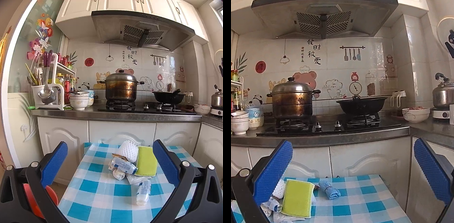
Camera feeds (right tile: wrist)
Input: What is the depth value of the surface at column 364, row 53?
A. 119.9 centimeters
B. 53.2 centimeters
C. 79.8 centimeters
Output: A
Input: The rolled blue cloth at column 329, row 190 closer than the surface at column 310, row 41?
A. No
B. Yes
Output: B
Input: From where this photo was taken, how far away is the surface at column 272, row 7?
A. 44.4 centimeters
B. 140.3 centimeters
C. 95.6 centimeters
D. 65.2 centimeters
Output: D
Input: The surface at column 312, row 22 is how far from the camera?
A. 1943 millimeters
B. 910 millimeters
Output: B
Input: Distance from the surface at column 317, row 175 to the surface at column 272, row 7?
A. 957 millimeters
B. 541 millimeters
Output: A
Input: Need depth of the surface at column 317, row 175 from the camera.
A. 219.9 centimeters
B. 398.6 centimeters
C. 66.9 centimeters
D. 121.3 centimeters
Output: C
